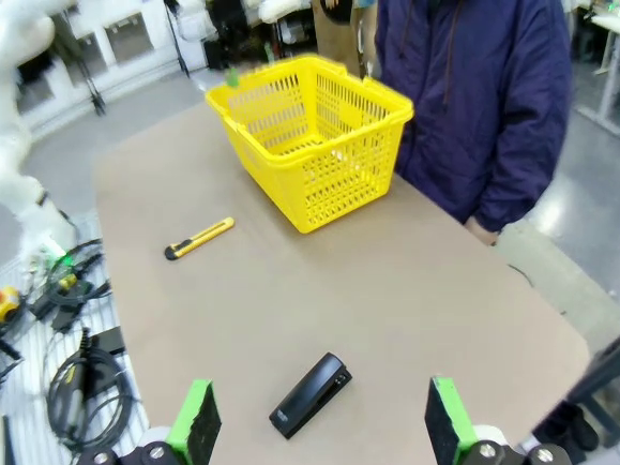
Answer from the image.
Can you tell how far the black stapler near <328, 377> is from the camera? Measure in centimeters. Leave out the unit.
45.5
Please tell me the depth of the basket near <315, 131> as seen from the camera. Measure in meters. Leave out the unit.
0.862
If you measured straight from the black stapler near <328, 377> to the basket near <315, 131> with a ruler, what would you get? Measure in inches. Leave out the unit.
23.8
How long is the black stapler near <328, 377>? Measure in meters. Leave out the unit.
0.113
